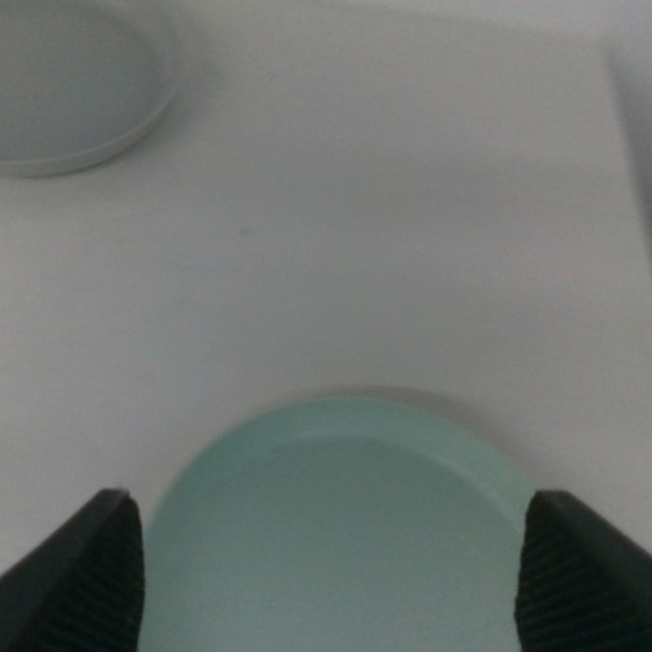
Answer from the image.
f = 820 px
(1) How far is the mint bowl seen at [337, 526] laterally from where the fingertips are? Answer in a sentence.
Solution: The sideways correction needed to align the end effector with the mint bowl seen at [337, 526] is 0.014m to the right.
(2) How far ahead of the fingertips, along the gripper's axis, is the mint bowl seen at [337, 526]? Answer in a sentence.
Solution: The gripper's remaining advance to be level with the mint bowl seen at [337, 526] is 0.206m.
